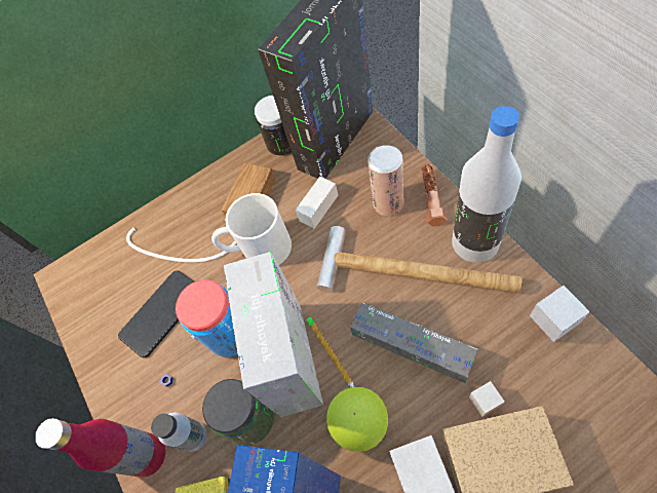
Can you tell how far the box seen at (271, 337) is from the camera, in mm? By my estimate, the box seen at (271, 337) is 606 mm from the camera.
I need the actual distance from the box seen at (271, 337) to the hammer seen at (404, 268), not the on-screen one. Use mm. Measured point to point, the box seen at (271, 337) and the hammer seen at (404, 268) are 285 mm apart.
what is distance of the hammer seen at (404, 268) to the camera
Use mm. Along the camera's viewing axis, the hammer seen at (404, 268) is 806 mm out.
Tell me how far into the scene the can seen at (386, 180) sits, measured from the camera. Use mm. Seen from the camera, the can seen at (386, 180) lies at a depth of 784 mm.
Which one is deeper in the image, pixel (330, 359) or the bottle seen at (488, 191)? Of the bottle seen at (488, 191) and pixel (330, 359), the camera is farther from pixel (330, 359).
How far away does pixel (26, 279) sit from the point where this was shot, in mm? Pixel (26, 279) is at a depth of 2054 mm.
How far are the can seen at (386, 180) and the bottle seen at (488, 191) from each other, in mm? Taking depth into account, the can seen at (386, 180) and the bottle seen at (488, 191) are 179 mm apart.
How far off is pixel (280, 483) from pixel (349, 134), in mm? The distance from pixel (349, 134) to pixel (280, 483) is 661 mm.
